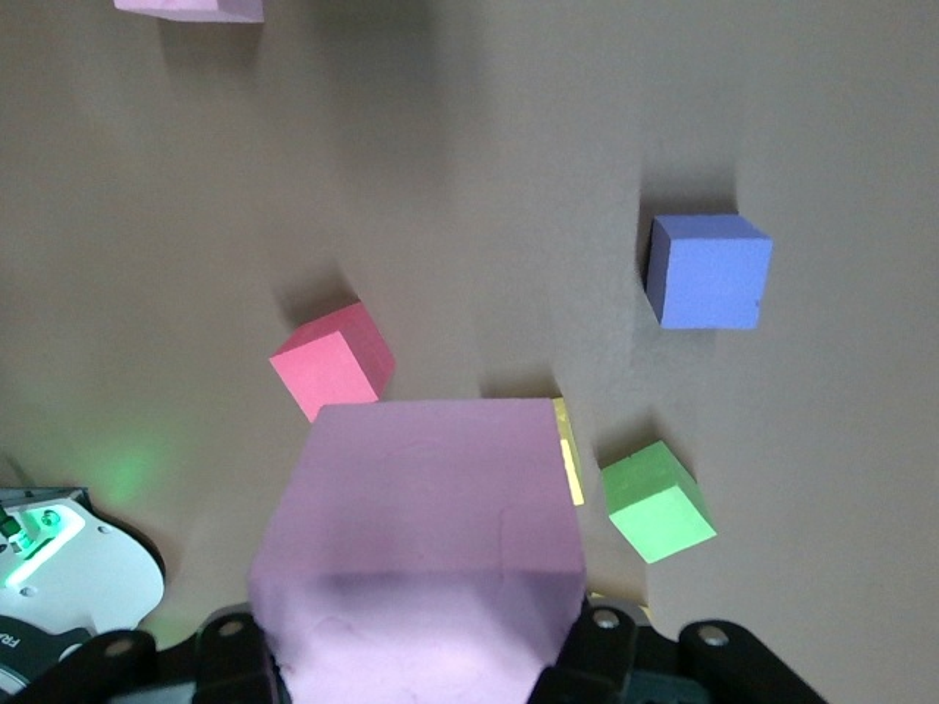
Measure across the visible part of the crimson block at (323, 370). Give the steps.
Real size: about 8.0 cm
Endpoints: (288, 388), (384, 341)
Size in the image = sqrt((384 - 288)^2 + (388 - 341)^2) = 107 px
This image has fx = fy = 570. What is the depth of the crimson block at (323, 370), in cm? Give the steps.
Distance = focal length * real size / size in the image = 570 * 8.0 / 107 = 42.6 cm
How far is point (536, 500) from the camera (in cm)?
12.6
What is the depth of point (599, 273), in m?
0.410
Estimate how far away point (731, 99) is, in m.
0.352
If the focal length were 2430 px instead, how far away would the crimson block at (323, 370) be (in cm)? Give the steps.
Distance = focal length * real size / size in the image = 2430 * 8.0 / 107 = 181.7 cm
